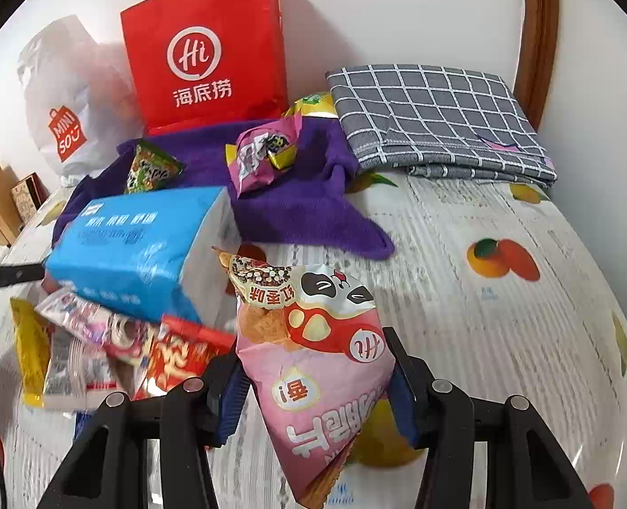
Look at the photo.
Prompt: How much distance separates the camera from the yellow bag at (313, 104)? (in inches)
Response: 14.0 inches

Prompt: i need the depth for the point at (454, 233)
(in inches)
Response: 8.8 inches

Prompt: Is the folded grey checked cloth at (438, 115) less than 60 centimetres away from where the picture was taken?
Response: Yes

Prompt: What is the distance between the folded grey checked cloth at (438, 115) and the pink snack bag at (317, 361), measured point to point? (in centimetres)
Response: 38.4 centimetres

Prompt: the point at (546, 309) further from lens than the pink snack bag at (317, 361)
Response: Yes

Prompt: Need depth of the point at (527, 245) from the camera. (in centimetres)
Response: 21.1 centimetres

